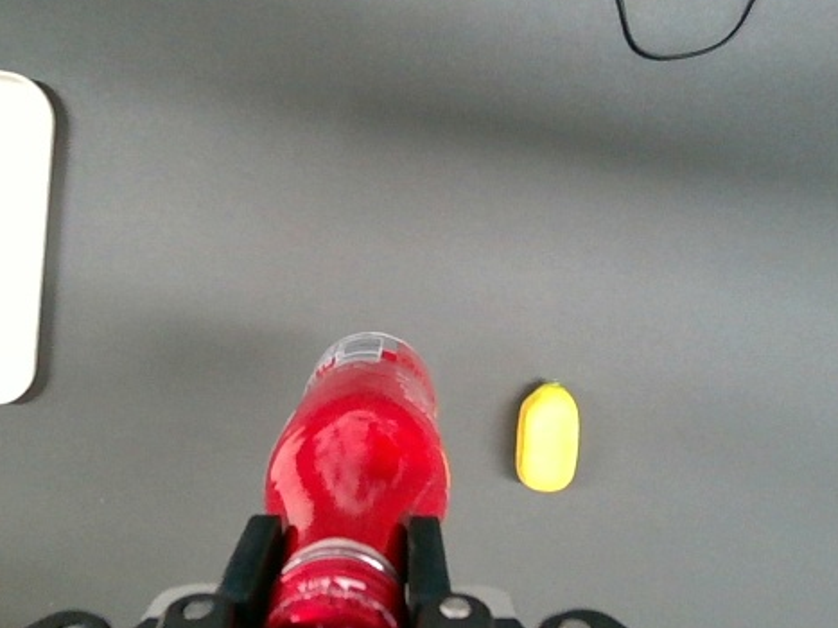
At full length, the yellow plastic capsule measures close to 8 cm.
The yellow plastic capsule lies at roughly 53 cm from the camera.
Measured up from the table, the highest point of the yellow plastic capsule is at 5 cm.
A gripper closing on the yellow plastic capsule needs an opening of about 5 cm.
